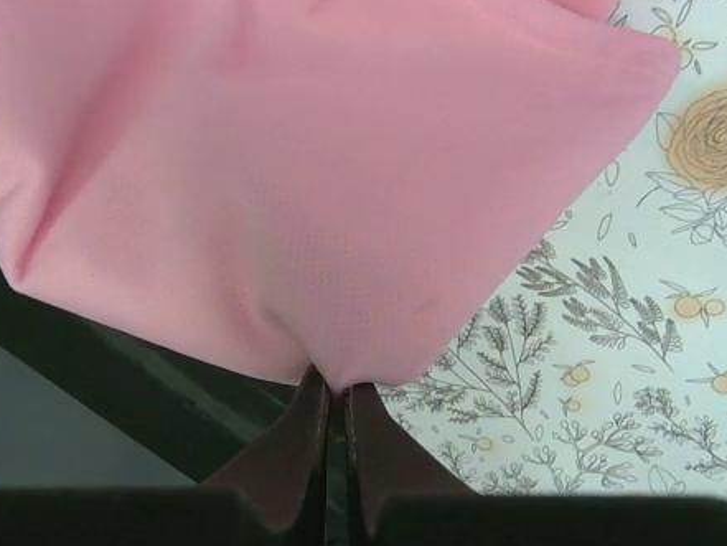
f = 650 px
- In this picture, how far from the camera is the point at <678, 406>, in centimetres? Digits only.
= 32.2
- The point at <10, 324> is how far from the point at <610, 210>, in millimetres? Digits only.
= 351
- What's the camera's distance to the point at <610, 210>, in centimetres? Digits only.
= 28.3
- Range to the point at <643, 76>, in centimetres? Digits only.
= 21.9
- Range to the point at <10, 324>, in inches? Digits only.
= 15.5
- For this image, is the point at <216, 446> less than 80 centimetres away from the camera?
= Yes
